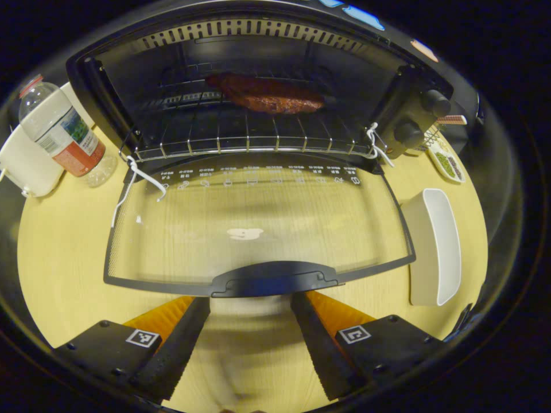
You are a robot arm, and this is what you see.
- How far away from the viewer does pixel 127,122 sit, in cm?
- 11.0 cm
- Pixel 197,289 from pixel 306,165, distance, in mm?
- 174 mm
